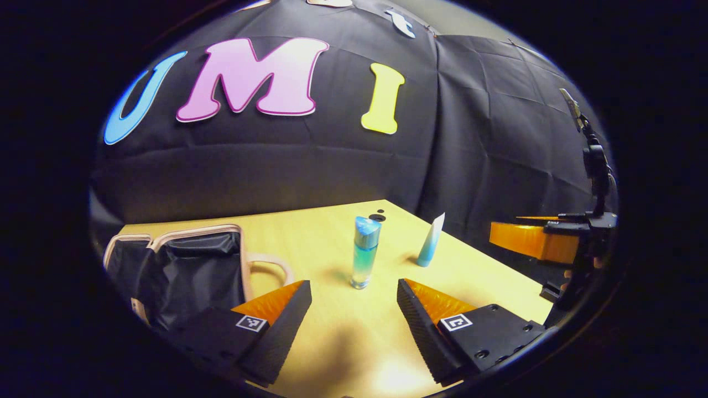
Looking at the point at <256, 236> and the point at <222, 138>, what sits nearer the lens is the point at <222, 138>.
In this image, the depth of the point at <309, 278> is roughly 0.30 metres.
Between the point at <257, 118> and the point at <366, 278>, the one closer to the camera is the point at <366, 278>.
